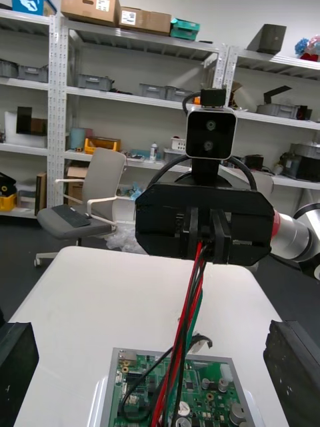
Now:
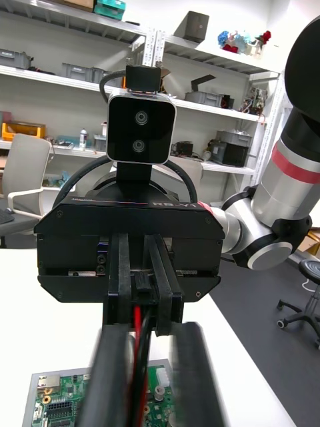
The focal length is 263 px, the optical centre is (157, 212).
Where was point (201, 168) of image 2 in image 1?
[271, 182]
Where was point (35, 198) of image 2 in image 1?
[109, 205]
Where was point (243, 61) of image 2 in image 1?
out of view
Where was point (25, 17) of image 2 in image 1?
[110, 46]
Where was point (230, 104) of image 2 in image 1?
[307, 115]
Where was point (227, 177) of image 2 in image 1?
[301, 193]
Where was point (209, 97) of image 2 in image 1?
[283, 109]
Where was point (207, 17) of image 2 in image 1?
[284, 27]
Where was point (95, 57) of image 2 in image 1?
[169, 76]
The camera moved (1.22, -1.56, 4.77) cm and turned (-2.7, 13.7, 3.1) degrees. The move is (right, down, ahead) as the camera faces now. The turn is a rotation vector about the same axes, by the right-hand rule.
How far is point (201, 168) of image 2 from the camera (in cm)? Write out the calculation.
In image 1: (271, 182)
Lens distortion: small
Corrected for the turn = (271, 182) rotated by (2.7, -13.7, -3.1) degrees = (201, 168)
Parallax in x = 201 − 201 = 0 px, too small to triangulate
Estimated depth ≈ 205.0 cm
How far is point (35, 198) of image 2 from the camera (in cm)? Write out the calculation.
In image 1: (109, 205)
Lens distortion: small
Corrected for the turn = (109, 205) rotated by (2.7, -13.7, -3.1) degrees = (39, 196)
Parallax in x = 39 − 35 = 4 px, too small to triangulate
Estimated depth ≈ 174.2 cm
